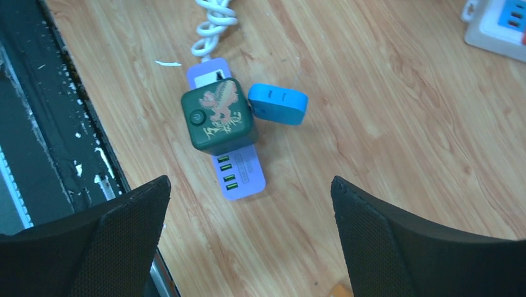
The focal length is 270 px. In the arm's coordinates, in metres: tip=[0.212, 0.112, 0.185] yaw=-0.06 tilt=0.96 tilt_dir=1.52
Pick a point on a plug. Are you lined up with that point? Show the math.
Plug: pixel (217, 114)
Spot straight below the gripper: (257, 177)
Error right in the image: about -0.033 m
Error up in the image: about 0.055 m
Image right, in the arm's axes = (cos(yaw), sin(yaw)) = (cos(-0.06), sin(-0.06)) = (0.998, -0.060)
Image up, in the arm's axes = (-sin(yaw), cos(yaw)) = (0.060, 0.998)
Move = error right * image right + error up * image up = -0.033 * (0.998, -0.060) + 0.055 * (0.060, 0.998) = (-0.030, 0.057) m
Target = tip + move = (0.212, 0.112) + (-0.030, 0.057) = (0.182, 0.169) m
Distance to move = sqrt((-0.030)^2 + 0.057^2) = 0.064 m
Lined up (within 0.02 m)? 0.064 >= 0.02, so no
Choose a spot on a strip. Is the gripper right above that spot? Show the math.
Strip: pixel (239, 173)
Spot straight below the gripper: (257, 177)
Error right in the image: about -0.019 m
Error up in the image: about 0.004 m
Image right, in the arm's axes = (cos(yaw), sin(yaw)) = (cos(-0.06), sin(-0.06)) = (0.998, -0.060)
Image up, in the arm's axes = (-sin(yaw), cos(yaw)) = (0.060, 0.998)
Move = error right * image right + error up * image up = -0.019 * (0.998, -0.060) + 0.004 * (0.060, 0.998) = (-0.019, 0.005) m
Target = tip + move = (0.212, 0.112) + (-0.019, 0.005) = (0.193, 0.117) m
Distance to move = sqrt((-0.019)^2 + 0.005^2) = 0.01965 m
Lined up (within 0.02 m)? 0.01965 < 0.02, so yes
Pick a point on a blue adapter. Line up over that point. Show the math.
Blue adapter: pixel (278, 103)
Spot straight below the gripper: (257, 177)
Error right in the image: about 0.020 m
Error up in the image: about 0.066 m
Image right, in the arm's axes = (cos(yaw), sin(yaw)) = (cos(-0.06), sin(-0.06)) = (0.998, -0.060)
Image up, in the arm's axes = (-sin(yaw), cos(yaw)) = (0.060, 0.998)
Move = error right * image right + error up * image up = 0.020 * (0.998, -0.060) + 0.066 * (0.060, 0.998) = (0.024, 0.065) m
Target = tip + move = (0.212, 0.112) + (0.024, 0.065) = (0.236, 0.177) m
Distance to move = sqrt(0.024^2 + 0.065^2) = 0.069 m
Already lined up (within 0.02 m)? 0.069 >= 0.02, so no
